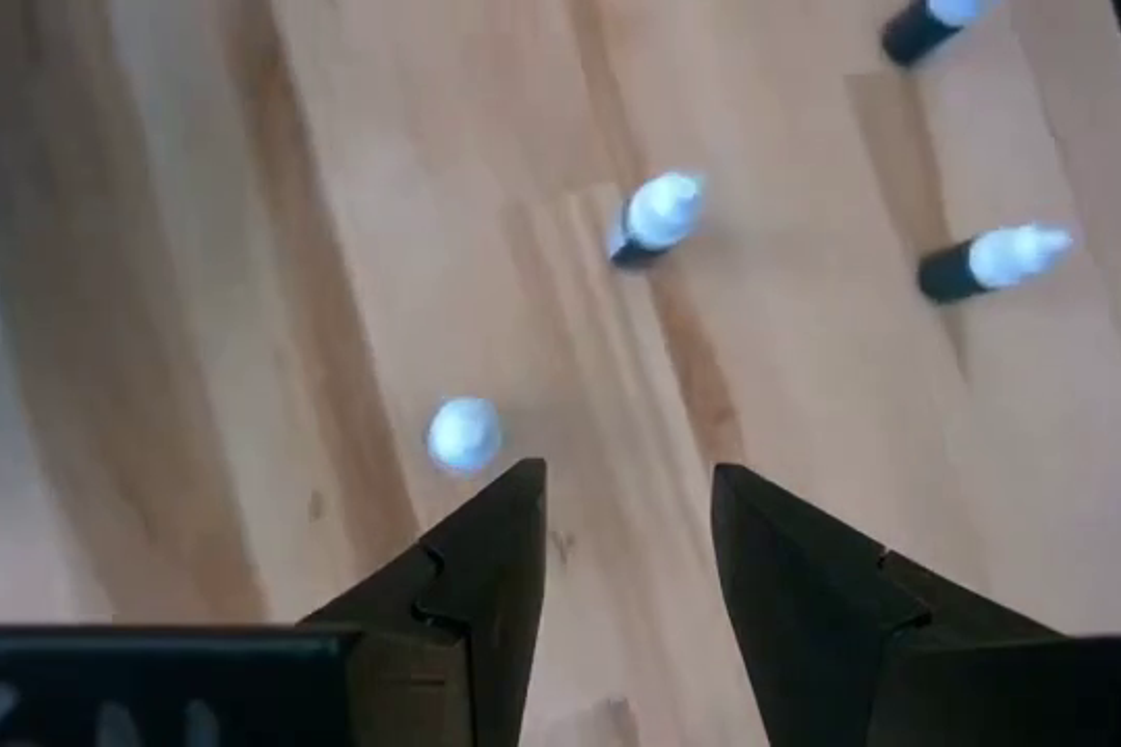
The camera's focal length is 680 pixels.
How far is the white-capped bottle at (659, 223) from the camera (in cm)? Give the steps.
Actual size ~ 1.7 cm
Endpoints: (633, 197), (677, 241)
Apparent size = sqrt((677 - 633)**2 + (241 - 197)**2) = 62 px
Distance from the camera = focal length * actual size / apparent size = 680 * 1.7 / 62 = 18.6 cm
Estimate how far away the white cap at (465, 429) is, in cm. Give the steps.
Actual size ~ 1.7 cm
Endpoints: (465, 399), (465, 472)
Apparent size = 472 - 399 = 73 px
Distance from the camera = focal length * actual size / apparent size = 680 * 1.7 / 73 = 15.8 cm
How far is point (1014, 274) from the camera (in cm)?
20.4
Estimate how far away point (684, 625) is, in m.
0.20
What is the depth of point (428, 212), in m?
0.20
